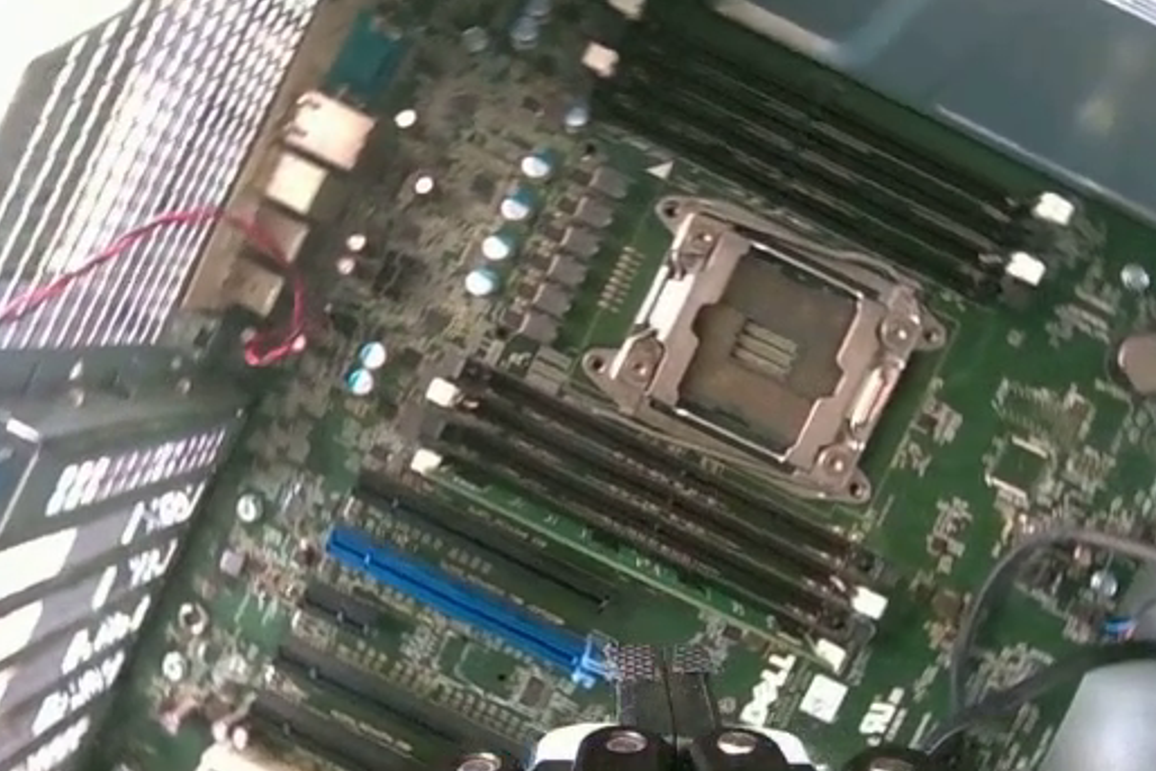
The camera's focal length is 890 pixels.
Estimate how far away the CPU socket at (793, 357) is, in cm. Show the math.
True span ≈ 8.4 cm
Edges: (653, 289), (887, 403)
Span in pixels = √((887 - 653)² + (403 - 289)²) = 260 px
Depth = focal length × true span / span in pixels = 890 × 8.4 / 260 = 28.8 cm
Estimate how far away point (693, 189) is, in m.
0.292
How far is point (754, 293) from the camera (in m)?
0.289
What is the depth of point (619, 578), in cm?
29.2
